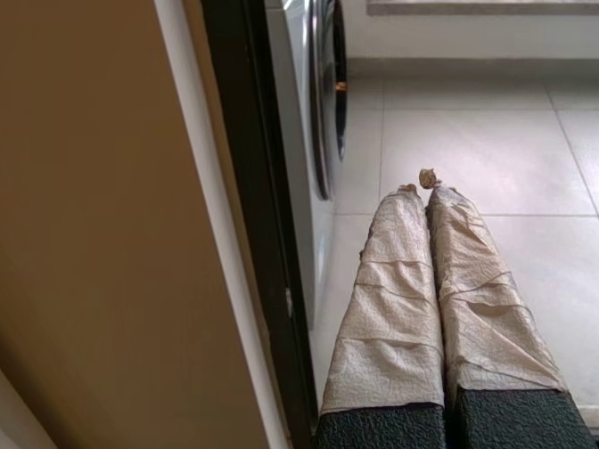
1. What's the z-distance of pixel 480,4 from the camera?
approx. 1.98 m
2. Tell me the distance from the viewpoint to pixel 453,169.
approx. 1.68 m
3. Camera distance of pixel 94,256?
approx. 0.63 m
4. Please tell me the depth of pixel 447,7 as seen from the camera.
approx. 2.02 m
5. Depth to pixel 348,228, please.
approx. 1.55 m
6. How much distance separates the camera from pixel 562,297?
approx. 1.28 m
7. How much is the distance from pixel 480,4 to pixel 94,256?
approx. 1.79 m
